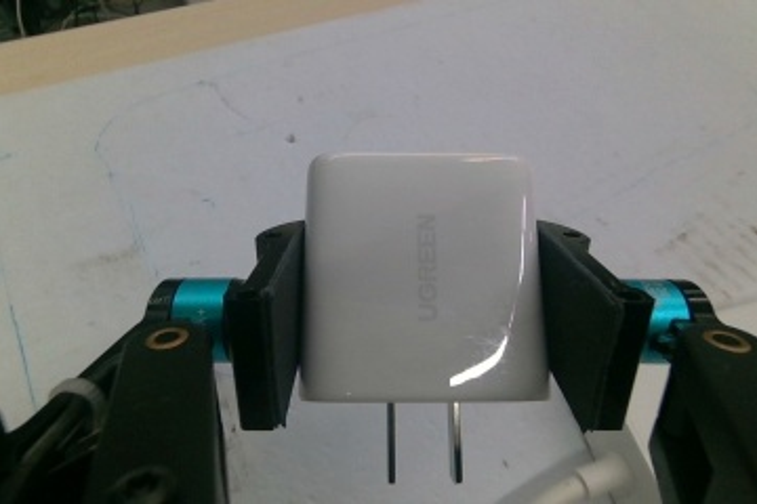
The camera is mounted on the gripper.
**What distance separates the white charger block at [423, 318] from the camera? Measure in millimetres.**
90 mm

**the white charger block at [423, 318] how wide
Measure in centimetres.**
4.8 cm

